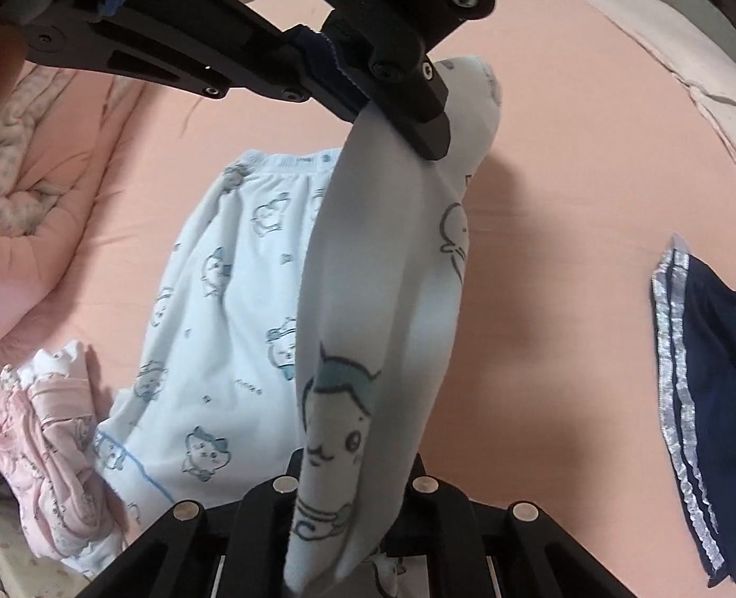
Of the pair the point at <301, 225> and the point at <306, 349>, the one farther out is the point at <301, 225>.
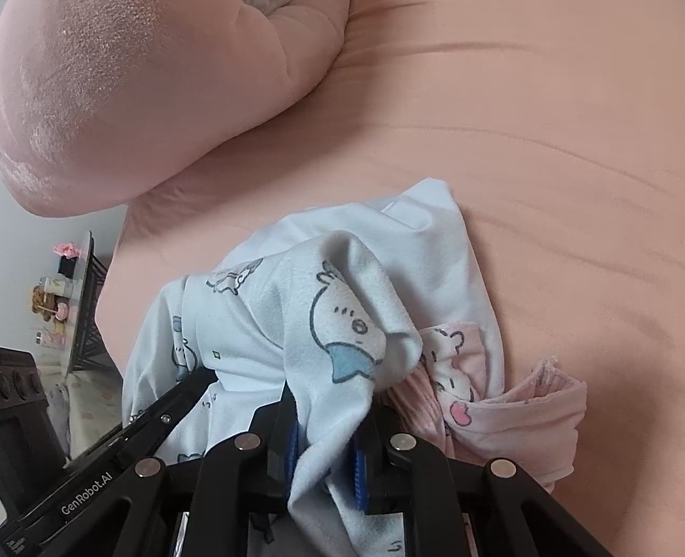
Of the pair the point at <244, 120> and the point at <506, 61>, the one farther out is the point at <244, 120>.
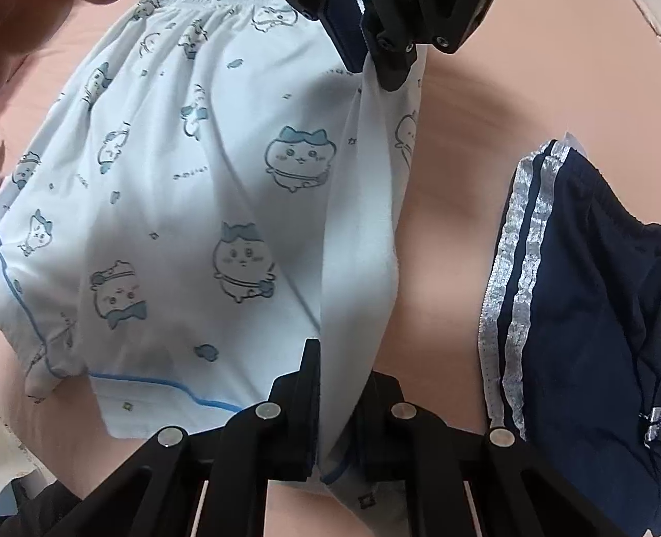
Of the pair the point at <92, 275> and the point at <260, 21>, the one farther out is the point at <260, 21>.
